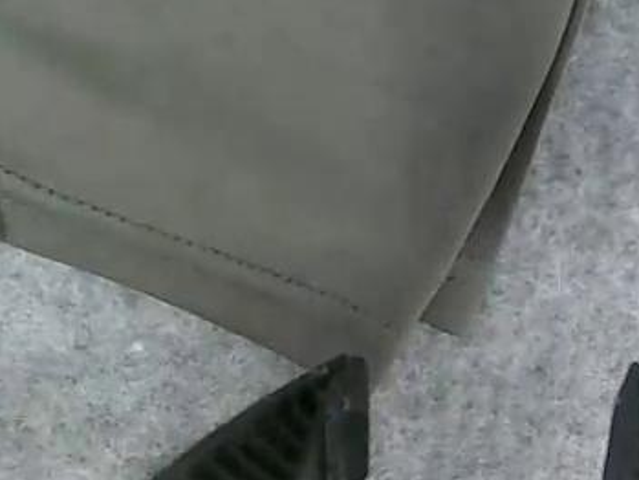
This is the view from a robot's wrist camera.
Pixel <59, 316> is at a depth of 18 centimetres.
The distance between the camera and pixel <416, 305> comes out to 17 centimetres.
Pixel <233, 363> sits deeper in the scene than pixel <321, 436>, by 7 centimetres.
The distance from the camera to pixel <480, 79> is 16 centimetres.
Measured from the camera, pixel <330, 312> is 17 centimetres away.
Between pixel <416, 305> and pixel <321, 436>, the distance is 6 centimetres.
